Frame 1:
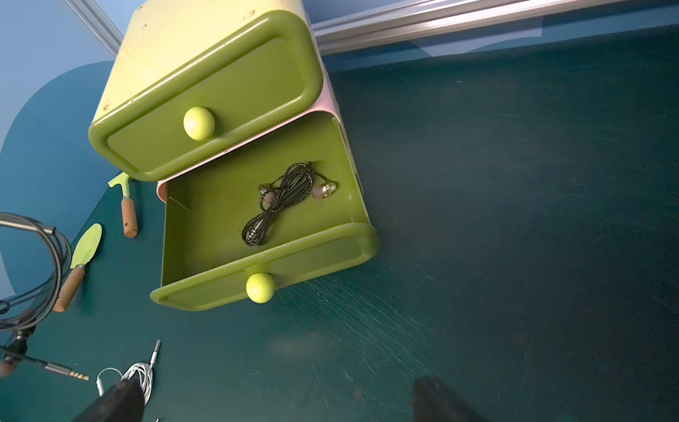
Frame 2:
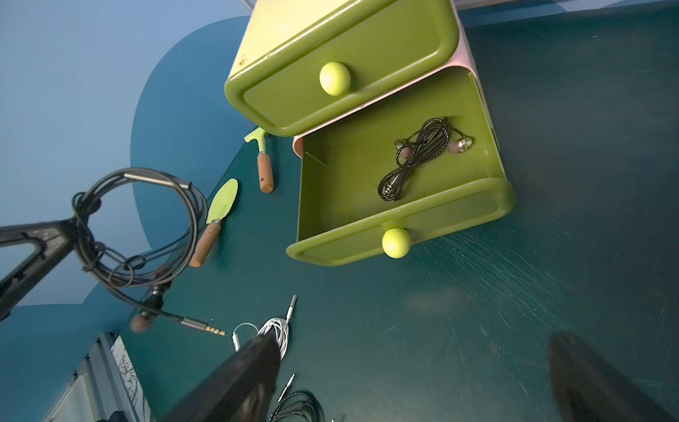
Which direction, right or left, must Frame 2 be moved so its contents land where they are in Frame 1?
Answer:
left
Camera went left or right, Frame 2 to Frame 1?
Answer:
right
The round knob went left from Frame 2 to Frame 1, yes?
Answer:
yes
